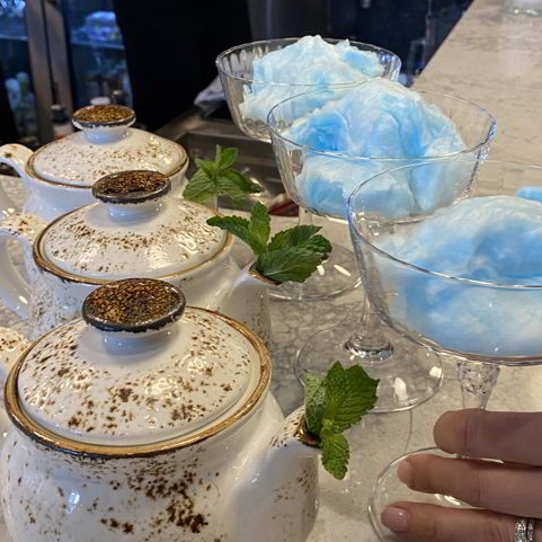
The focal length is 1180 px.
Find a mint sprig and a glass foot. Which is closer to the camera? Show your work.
Mint sprig: pixel (280, 248), depth ≈ 45.9 cm
Glass foot: pixel (382, 364), depth ≈ 56.6 cm
Compare the depths: 45.9 < 56.6
Closer: mint sprig
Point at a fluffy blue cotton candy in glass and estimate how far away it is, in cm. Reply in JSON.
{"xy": [507, 261], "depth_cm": 38.6}
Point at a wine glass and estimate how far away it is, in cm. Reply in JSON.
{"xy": [487, 302], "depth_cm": 37.5}
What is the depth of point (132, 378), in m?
0.365
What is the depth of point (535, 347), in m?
0.386
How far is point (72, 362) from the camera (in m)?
0.373
